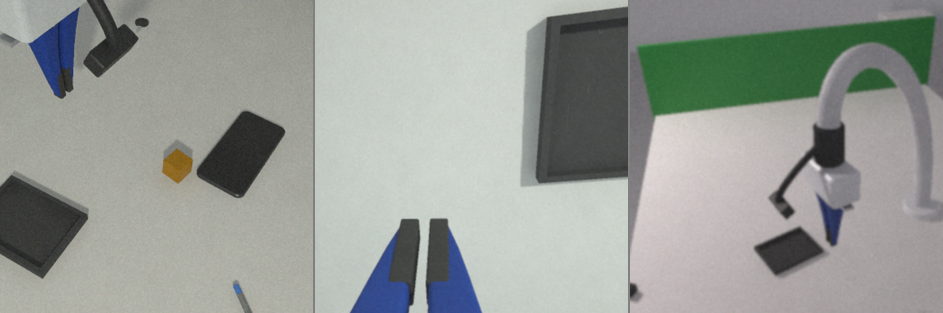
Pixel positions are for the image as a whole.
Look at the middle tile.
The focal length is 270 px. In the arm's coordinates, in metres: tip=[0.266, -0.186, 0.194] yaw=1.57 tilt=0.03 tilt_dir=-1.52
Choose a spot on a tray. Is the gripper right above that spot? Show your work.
Tray: pixel (599, 96)
Where the gripper would land: (436, 144)
Offset right in the picture ≈ 0.130 m
Offset up in the picture ≈ 0.041 m
Picture right, in the arm's axes = (cos(yaw), sin(yaw)) = (cos(1.57), sin(1.57)) = (0.001, 1.000)
Picture up, in the arm's axes = (-sin(yaw), cos(yaw)) = (-1.000, 0.001)
Move = offset right × picture right + offset up × picture up = 0.130 × (0.001, 1.000) + 0.041 × (-1.000, 0.001) = (-0.041, 0.130) m
New position = tip + move = (0.266, -0.186) + (-0.041, 0.130) = (0.225, -0.056) m
Distance to move = √((-0.041)² + 0.130²) = 0.136 m
Lined up (within 0.02 m)? 0.136 ≥ 0.02, so no
